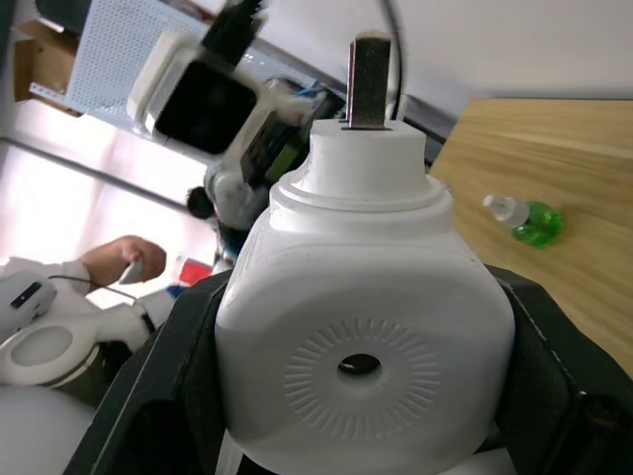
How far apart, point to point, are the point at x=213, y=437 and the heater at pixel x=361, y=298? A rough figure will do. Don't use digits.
four centimetres
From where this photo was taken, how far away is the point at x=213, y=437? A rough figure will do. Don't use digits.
seven centimetres
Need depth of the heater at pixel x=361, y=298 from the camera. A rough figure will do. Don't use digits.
six centimetres
